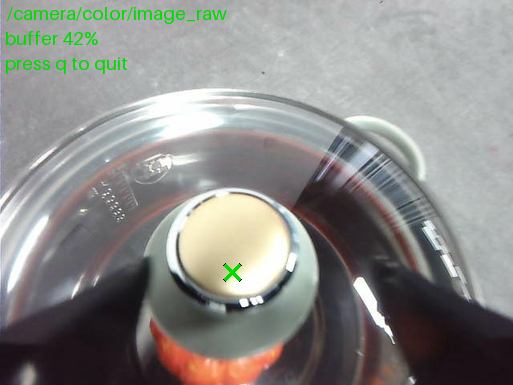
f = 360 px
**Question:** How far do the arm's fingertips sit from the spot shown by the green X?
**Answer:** 1.2 cm

